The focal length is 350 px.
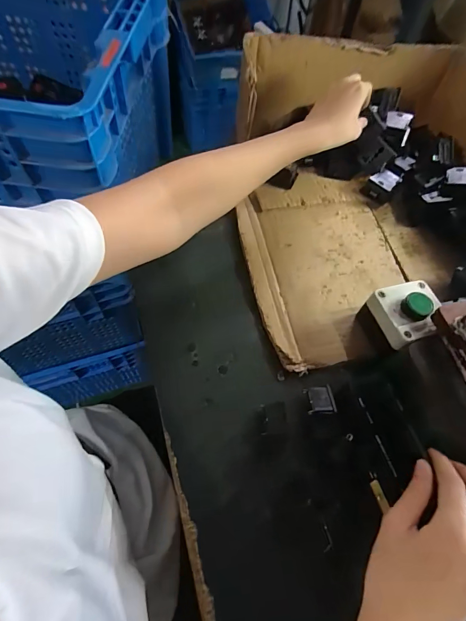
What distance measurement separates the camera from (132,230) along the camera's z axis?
28.2 cm

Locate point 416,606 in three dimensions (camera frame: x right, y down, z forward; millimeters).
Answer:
(120, 195, 226)

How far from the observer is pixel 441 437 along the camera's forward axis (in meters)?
0.316

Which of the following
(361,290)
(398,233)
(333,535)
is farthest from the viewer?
(398,233)

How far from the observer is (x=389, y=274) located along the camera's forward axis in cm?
46.2

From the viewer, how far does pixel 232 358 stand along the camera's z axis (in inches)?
15.28

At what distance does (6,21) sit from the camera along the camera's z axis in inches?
21.70

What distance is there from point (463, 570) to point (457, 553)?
1.0 cm

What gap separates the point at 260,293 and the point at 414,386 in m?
0.191

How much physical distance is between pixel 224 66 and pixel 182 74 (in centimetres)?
15.4

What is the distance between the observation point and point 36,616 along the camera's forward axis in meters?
0.167

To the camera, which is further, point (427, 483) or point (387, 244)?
point (387, 244)

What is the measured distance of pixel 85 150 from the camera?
1.154 feet

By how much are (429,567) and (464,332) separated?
7.91 inches

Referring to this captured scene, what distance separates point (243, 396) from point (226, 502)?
0.102 m

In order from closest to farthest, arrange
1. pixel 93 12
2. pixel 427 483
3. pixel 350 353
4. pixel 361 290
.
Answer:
pixel 427 483, pixel 350 353, pixel 361 290, pixel 93 12

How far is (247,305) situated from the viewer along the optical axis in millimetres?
421

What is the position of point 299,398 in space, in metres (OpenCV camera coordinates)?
(0.069, 0.094, 0.365)

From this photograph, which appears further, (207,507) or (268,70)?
(268,70)

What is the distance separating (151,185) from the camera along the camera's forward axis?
30.4 cm

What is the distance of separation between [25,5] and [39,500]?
698 millimetres

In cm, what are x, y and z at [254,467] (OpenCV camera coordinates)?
(2.1, 15.3, 33.4)

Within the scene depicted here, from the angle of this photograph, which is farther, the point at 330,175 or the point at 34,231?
the point at 330,175
